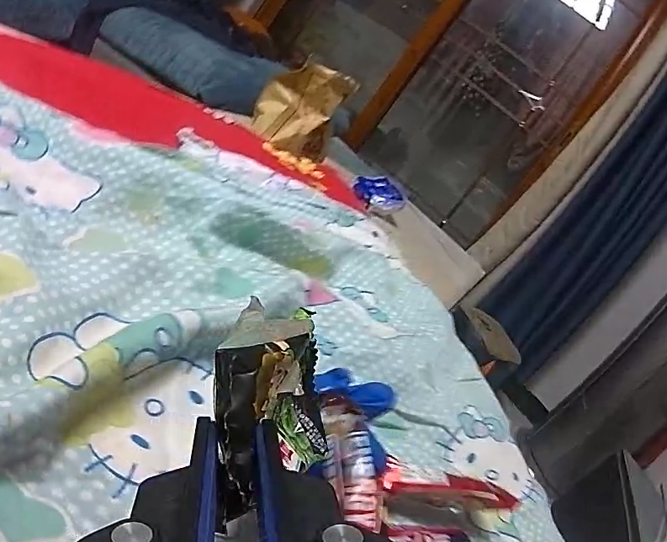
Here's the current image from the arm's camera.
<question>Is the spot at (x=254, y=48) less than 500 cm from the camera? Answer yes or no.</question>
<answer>Yes</answer>
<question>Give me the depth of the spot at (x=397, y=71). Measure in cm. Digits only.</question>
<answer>234.0</answer>
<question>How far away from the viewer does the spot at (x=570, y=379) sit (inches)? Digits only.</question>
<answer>81.8</answer>
